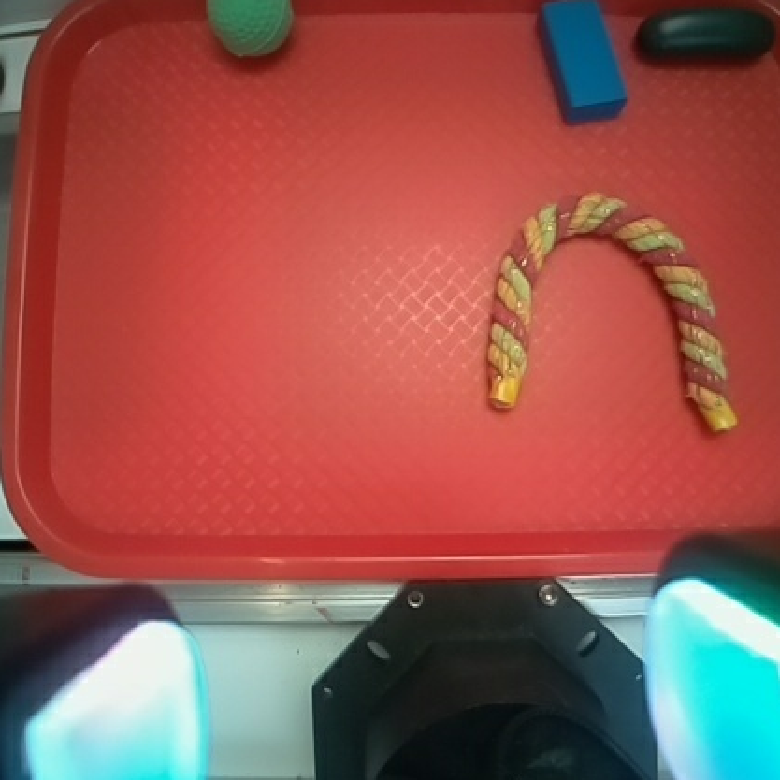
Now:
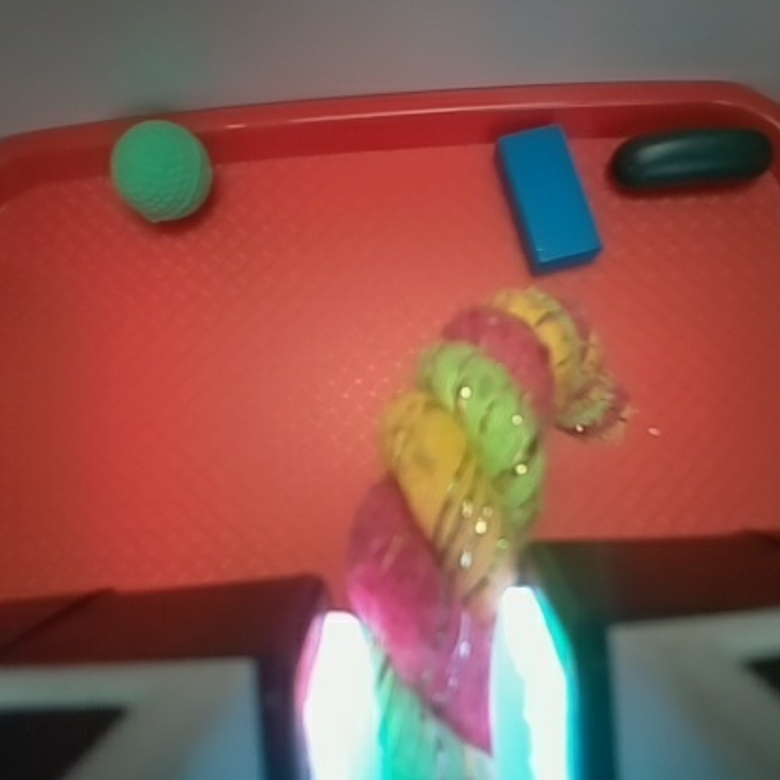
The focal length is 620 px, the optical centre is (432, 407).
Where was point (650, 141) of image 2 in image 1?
[671, 15]
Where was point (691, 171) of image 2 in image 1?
[704, 43]
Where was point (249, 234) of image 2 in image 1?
[320, 75]
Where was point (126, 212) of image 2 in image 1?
[210, 52]
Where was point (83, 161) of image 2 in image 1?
[172, 6]
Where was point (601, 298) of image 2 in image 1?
[624, 146]
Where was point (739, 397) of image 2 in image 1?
[738, 237]
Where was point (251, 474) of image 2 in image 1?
[315, 277]
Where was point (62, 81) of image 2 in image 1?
out of view
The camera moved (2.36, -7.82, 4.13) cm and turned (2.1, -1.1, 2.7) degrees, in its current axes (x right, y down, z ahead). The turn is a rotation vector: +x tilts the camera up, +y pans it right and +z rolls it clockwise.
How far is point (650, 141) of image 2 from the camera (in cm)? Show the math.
Match in image 1: (671, 15)
Lens distortion: too large to triangulate
Depth by eye ≈ 26.7 cm
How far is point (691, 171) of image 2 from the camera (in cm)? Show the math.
Match in image 1: (704, 43)
Lens distortion: too large to triangulate
Depth by eye ≈ 26.8 cm
